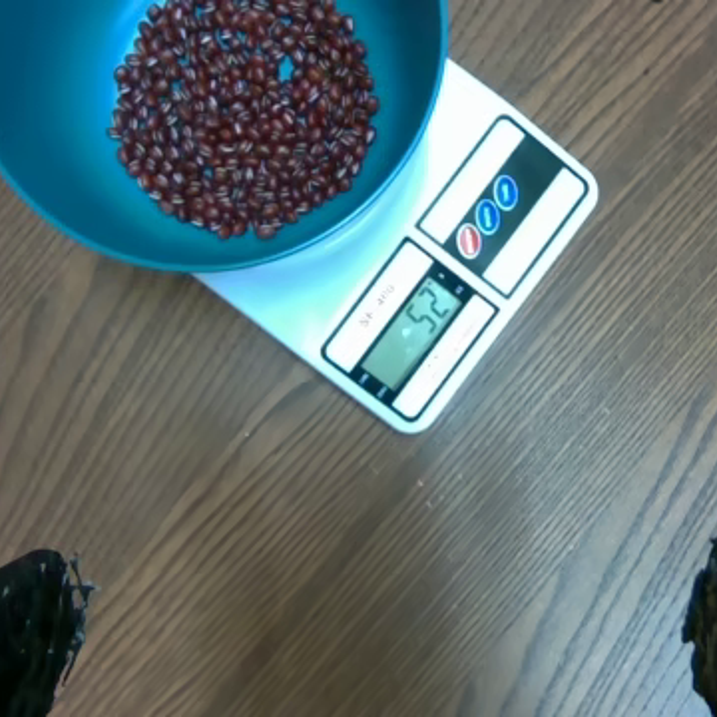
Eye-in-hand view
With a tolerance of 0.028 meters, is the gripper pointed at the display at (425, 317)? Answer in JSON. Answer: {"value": false}
